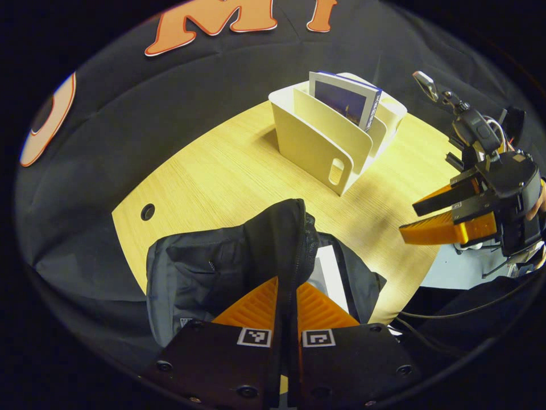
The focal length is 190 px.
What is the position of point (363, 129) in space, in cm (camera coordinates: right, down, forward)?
(19.9, -19.4, 34.0)

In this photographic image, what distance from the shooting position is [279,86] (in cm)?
58.8

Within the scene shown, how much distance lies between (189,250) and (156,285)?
113mm

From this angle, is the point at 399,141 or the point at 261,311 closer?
the point at 261,311

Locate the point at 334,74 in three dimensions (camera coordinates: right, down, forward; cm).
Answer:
(13.0, -33.4, 28.9)

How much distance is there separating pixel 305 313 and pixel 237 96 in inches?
27.01

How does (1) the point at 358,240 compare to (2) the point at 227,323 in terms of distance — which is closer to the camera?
(2) the point at 227,323

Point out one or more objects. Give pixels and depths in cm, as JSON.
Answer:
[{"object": "cream bookshelf", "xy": [321, 142], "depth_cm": 32.7}, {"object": "dark schoolbag", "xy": [196, 273], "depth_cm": 29.8}]

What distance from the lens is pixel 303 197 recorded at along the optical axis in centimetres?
43.0

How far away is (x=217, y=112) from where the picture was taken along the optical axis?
0.534 metres

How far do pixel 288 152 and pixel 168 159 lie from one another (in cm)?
41.9

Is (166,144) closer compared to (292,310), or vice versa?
(292,310)

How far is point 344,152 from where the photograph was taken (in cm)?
29.9

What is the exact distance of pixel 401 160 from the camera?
0.458 meters

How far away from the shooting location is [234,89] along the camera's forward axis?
48.8 centimetres

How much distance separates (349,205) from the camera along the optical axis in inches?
16.10

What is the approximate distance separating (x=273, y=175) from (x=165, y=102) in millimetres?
398

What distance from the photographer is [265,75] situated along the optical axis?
1.651ft
